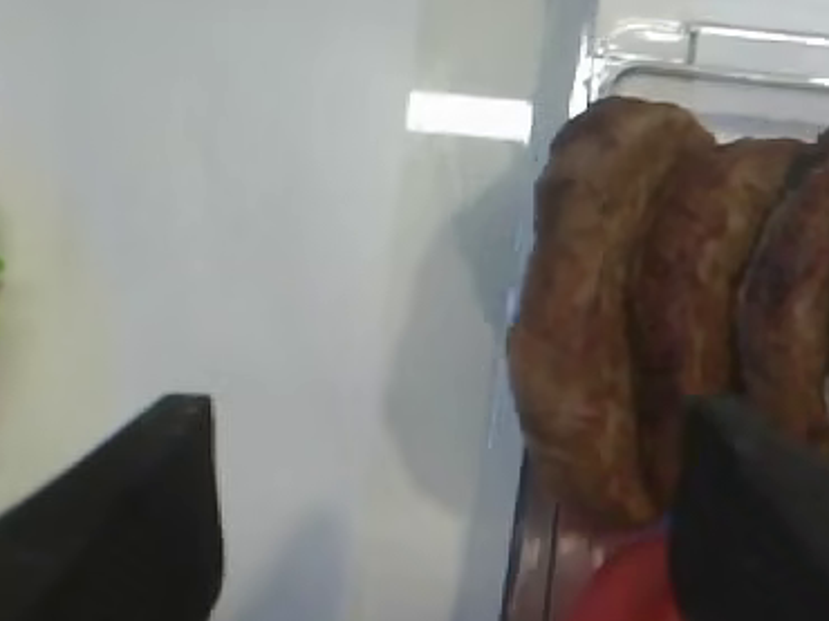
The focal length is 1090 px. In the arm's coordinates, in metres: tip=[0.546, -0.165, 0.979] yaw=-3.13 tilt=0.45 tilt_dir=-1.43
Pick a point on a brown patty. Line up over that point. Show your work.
Brown patty: pixel (720, 191)
Spot straight below the gripper: (481, 397)
Error right in the picture ≈ 0.048 m
Error up in the picture ≈ 0.044 m
Picture right, in the arm's axes = (cos(yaw), sin(yaw)) = (cos(-3.13), sin(-3.13)) = (-1.000, -0.012)
Picture up, in the arm's axes = (-sin(yaw), cos(yaw)) = (0.012, -1.000)
Move = error right · picture right + error up · picture up = 0.048 · (-1.000, -0.012) + 0.044 · (0.012, -1.000) = (-0.047, -0.045) m
Target = tip + move = (0.546, -0.165) + (-0.047, -0.045) = (0.499, -0.210) m
Length of the move = √((-0.047)² + (-0.045)²) = 0.065 m
Lined up to begin with (within 0.02 m)? 0.065 ≥ 0.02, so no
